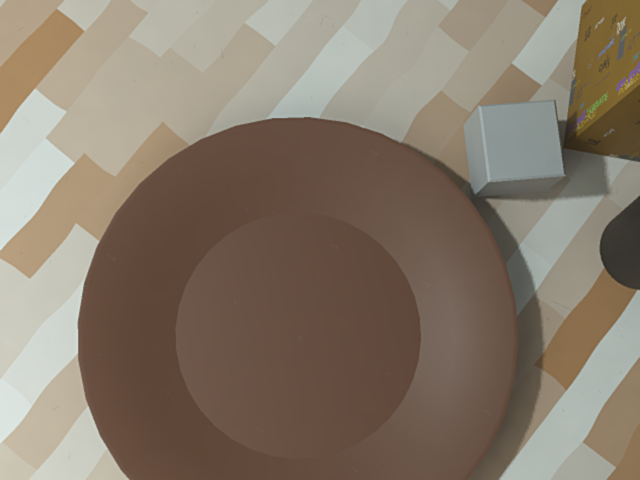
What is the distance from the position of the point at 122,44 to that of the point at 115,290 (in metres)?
0.152

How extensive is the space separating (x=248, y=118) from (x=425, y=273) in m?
0.141

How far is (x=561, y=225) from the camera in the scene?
0.633 m

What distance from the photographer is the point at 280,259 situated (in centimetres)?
61.4

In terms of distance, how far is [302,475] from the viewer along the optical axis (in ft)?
1.943

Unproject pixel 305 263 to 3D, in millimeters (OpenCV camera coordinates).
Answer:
(-8, 14, 614)

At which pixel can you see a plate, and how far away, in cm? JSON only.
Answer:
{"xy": [297, 314], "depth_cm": 60.9}

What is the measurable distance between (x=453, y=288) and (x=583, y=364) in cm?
9.1

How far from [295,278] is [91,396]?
0.133 m

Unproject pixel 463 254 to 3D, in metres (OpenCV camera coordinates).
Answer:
(0.083, 0.008, 0.608)

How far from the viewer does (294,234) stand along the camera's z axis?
0.617 m

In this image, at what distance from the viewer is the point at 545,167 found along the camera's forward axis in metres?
0.591

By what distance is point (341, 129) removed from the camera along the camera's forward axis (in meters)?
0.609

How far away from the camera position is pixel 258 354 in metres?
0.604

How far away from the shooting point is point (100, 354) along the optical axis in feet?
1.911
